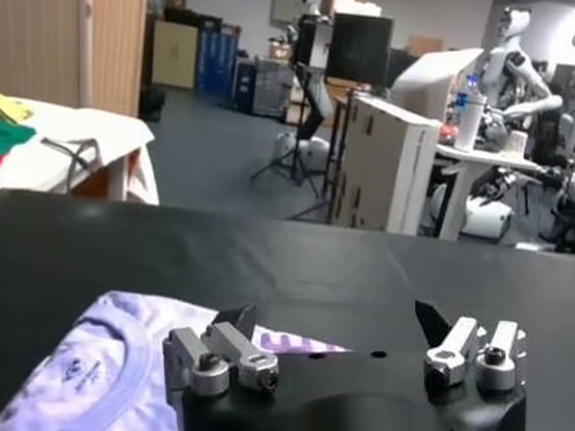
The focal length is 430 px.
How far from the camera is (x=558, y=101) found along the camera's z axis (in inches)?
97.84

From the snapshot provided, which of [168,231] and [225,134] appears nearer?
[168,231]

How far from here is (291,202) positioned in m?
3.168

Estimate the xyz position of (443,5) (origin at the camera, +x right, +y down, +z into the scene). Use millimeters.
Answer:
(2274, -3050, 6028)

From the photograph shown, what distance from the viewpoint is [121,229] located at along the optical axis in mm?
530

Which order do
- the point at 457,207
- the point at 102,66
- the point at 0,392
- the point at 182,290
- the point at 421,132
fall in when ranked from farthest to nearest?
the point at 102,66, the point at 457,207, the point at 421,132, the point at 182,290, the point at 0,392

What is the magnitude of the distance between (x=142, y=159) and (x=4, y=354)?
0.905 metres

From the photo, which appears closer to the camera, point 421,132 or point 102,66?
point 421,132

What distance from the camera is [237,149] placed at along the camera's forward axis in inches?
169.37

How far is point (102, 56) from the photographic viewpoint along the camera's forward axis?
2.066m

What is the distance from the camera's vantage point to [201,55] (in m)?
6.836

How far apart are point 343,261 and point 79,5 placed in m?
1.853

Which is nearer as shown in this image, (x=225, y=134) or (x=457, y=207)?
(x=457, y=207)

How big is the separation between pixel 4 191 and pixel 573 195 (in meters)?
1.809

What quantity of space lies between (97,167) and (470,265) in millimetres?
699

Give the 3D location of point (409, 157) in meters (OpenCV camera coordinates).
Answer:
(0.383, -0.180, 1.318)

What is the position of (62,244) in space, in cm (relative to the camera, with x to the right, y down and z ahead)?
(-24.0, 3.1, 48.0)

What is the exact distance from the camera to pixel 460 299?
0.487 meters

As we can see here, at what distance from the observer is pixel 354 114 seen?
6.126 feet

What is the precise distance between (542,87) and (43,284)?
2.935 m

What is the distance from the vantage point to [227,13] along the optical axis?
21.627 ft

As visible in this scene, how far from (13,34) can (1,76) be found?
19.2 centimetres

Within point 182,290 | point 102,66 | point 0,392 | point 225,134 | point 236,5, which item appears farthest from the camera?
point 236,5
